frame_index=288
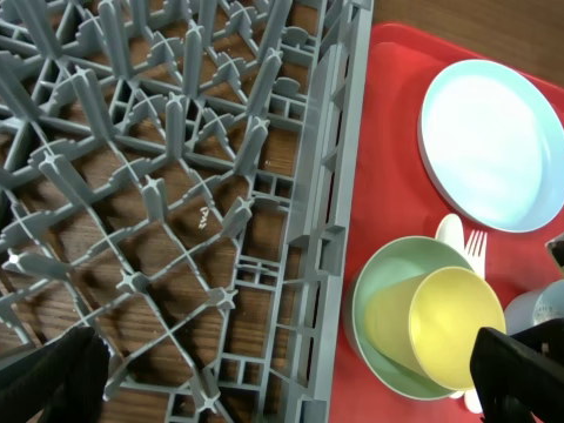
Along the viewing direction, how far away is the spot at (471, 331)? 9.8 inches
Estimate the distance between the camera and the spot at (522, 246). 15.0 inches
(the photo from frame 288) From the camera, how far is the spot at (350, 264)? 12.8 inches
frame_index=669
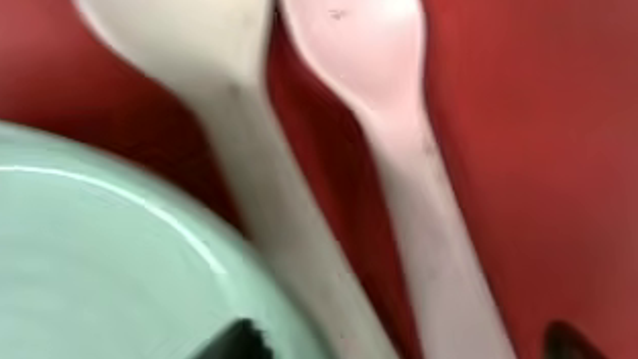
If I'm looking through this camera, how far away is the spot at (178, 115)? 5.1 inches
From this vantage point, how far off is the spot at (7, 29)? 4.8 inches
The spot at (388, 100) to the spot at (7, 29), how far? 2.7 inches
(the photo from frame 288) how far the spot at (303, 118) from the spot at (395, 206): 4.6 inches
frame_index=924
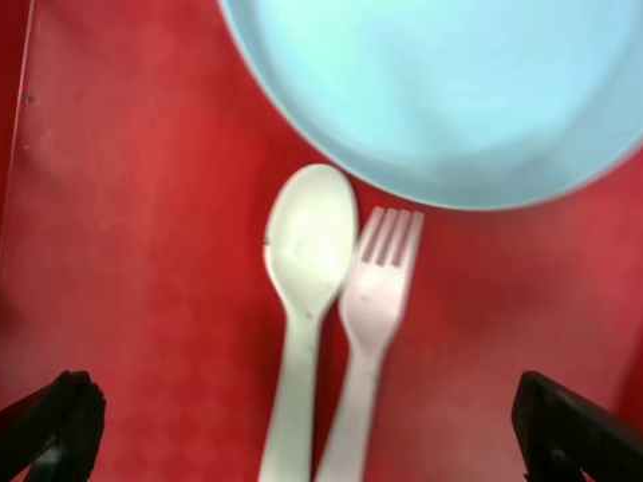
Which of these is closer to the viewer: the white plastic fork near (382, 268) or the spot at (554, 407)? the spot at (554, 407)
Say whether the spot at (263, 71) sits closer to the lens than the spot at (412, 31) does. yes
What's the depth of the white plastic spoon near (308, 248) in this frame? 6.3 inches
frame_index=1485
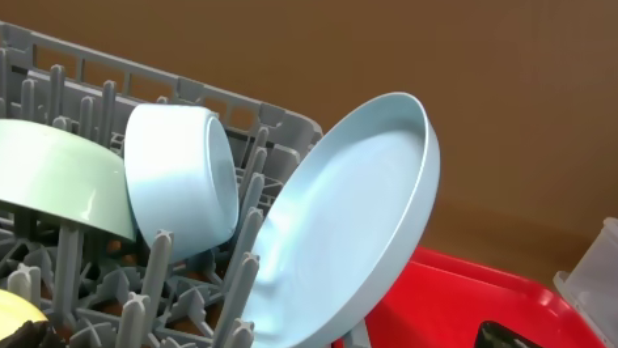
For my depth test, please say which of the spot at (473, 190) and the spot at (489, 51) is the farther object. the spot at (473, 190)
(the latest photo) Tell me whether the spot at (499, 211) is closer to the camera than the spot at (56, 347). no
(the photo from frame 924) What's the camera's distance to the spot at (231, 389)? 6.7 inches
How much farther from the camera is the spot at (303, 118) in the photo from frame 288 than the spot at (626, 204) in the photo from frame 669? 7.5 inches
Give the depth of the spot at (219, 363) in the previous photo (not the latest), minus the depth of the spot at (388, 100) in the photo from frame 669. 1.6 inches
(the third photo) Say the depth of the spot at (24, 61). 5.4 inches
